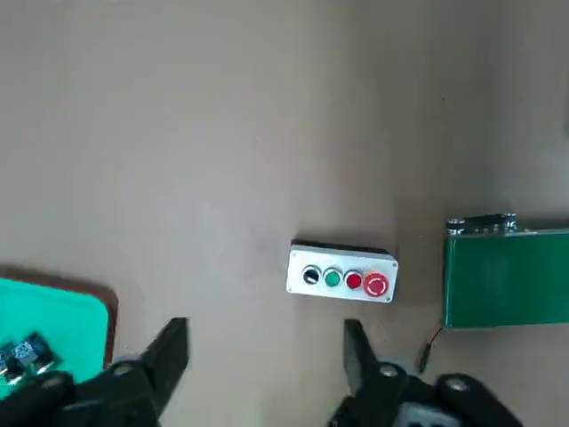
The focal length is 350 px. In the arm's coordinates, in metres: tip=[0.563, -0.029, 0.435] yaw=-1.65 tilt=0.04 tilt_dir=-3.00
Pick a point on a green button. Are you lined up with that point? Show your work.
Green button: at (332, 277)
Spot straight below the gripper: (283, 205)
Error right in the image ≈ 0.077 m
Error up in the image ≈ -0.104 m
Image right, in the arm's axes = (cos(yaw), sin(yaw)) = (cos(-1.65), sin(-1.65)) = (-0.079, -0.997)
Image up, in the arm's axes = (-sin(yaw), cos(yaw)) = (0.997, -0.079)
Move = error right × image right + error up × image up = 0.077 × (-0.079, -0.997) + (-0.104) × (0.997, -0.079) = (-0.110, -0.069) m
New position = tip + move = (0.563, -0.029) + (-0.110, -0.069) = (0.453, -0.098) m
Length of the move = √((-0.110)² + (-0.069)²) = 0.130 m
Lined up (within 0.02 m)? 0.130 ≥ 0.02, so no
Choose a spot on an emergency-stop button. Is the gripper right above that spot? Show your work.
Emergency-stop button: at (376, 284)
Spot straight below the gripper: (283, 205)
Error right in the image ≈ 0.142 m
Error up in the image ≈ -0.110 m
Image right, in the arm's axes = (cos(yaw), sin(yaw)) = (cos(-1.65), sin(-1.65)) = (-0.079, -0.997)
Image up, in the arm's axes = (-sin(yaw), cos(yaw)) = (0.997, -0.079)
Move = error right × image right + error up × image up = 0.142 × (-0.079, -0.997) + (-0.110) × (0.997, -0.079) = (-0.121, -0.133) m
New position = tip + move = (0.563, -0.029) + (-0.121, -0.133) = (0.442, -0.162) m
Length of the move = √((-0.121)² + (-0.133)²) = 0.180 m
Lined up (within 0.02 m)? 0.180 ≥ 0.02, so no
